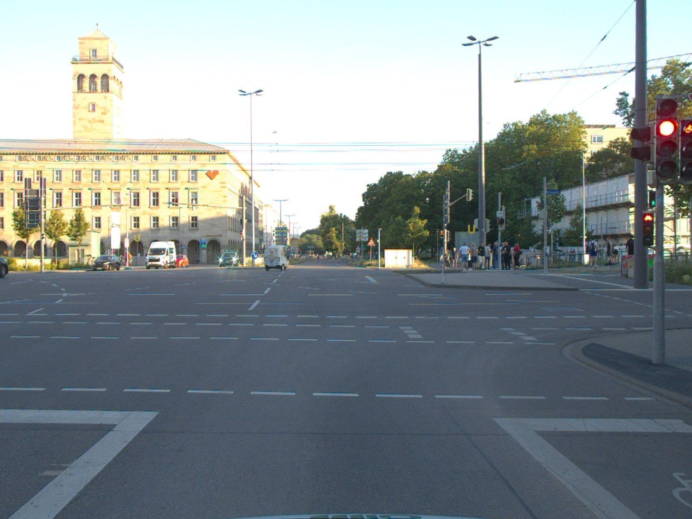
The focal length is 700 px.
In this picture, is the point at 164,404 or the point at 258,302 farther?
the point at 258,302

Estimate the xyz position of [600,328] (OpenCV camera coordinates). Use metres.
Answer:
(5.21, 1.36, 14.46)

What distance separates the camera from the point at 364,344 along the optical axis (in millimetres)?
11717

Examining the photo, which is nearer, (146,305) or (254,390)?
(254,390)

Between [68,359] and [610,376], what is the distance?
7411 mm

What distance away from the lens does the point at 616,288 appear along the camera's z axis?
79.3 ft

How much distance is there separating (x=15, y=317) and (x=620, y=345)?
1268cm

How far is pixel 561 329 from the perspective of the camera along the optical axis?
1420 cm

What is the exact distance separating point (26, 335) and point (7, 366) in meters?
3.46

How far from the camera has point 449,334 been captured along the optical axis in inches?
520

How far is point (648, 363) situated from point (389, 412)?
4.87 meters

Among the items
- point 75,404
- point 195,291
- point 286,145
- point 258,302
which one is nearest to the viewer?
point 75,404

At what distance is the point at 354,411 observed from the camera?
6.83 metres

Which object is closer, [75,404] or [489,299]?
[75,404]

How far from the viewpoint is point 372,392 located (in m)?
7.91

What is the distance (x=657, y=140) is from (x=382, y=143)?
2656 centimetres

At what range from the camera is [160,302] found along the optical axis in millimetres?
19612

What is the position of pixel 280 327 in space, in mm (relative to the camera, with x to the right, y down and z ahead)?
(-1307, 1299, 14028)

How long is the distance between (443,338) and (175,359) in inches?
195

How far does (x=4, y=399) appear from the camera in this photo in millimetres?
7104

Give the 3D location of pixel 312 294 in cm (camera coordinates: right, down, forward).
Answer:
(-108, 109, 2284)

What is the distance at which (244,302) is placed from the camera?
1962 centimetres

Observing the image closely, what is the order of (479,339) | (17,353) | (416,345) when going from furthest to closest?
1. (479,339)
2. (416,345)
3. (17,353)
